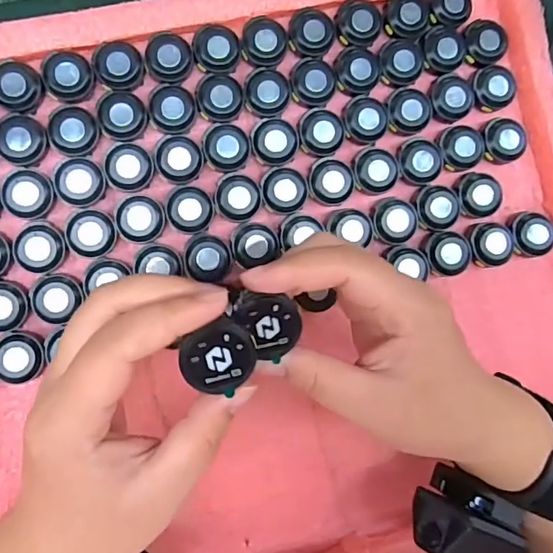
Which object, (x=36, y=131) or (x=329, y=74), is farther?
(x=329, y=74)

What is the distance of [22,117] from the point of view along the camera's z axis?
272 mm

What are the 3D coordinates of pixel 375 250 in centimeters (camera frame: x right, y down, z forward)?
(6.5, -1.8, 32.9)

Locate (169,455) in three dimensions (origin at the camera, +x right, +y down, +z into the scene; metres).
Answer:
(-0.041, 0.067, 0.189)

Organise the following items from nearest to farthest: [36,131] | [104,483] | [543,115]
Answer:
[104,483]
[36,131]
[543,115]

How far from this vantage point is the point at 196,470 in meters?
0.19

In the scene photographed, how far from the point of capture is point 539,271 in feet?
1.14

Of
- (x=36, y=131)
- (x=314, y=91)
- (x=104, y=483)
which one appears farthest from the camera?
(x=314, y=91)

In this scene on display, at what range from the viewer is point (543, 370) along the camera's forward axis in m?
0.36

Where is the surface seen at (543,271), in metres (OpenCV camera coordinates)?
(0.180, -0.005, 0.348)

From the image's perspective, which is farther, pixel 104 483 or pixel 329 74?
pixel 329 74

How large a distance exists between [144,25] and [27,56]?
2.79 inches

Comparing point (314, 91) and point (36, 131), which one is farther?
point (314, 91)

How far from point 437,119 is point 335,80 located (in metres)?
0.08

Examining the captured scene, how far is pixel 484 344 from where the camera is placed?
0.34 m

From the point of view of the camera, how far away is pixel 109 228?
28.5 cm

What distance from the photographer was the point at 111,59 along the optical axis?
0.28 m

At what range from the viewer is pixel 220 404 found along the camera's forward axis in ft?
0.64

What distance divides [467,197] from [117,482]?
10.48 inches

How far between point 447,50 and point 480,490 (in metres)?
0.26

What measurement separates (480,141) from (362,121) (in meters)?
0.08

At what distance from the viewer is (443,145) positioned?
32.3 cm

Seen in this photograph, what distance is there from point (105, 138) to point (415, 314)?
207mm
